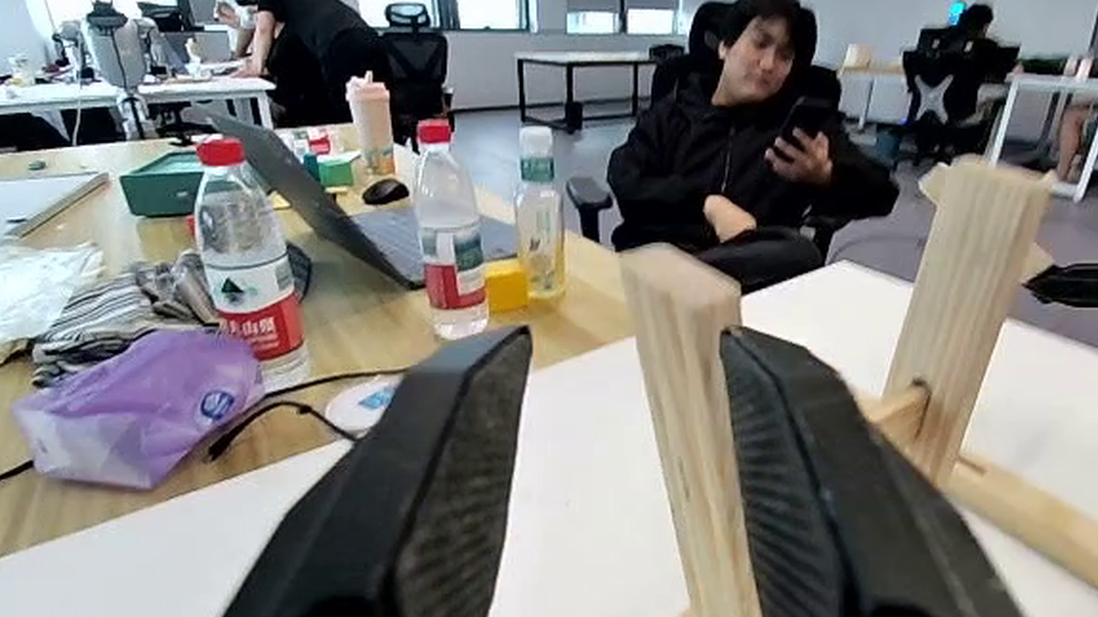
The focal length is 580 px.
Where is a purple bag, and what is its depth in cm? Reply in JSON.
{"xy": [121, 423], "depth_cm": 42.4}
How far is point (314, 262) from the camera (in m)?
0.783
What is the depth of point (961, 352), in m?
0.267
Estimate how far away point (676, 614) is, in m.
0.317
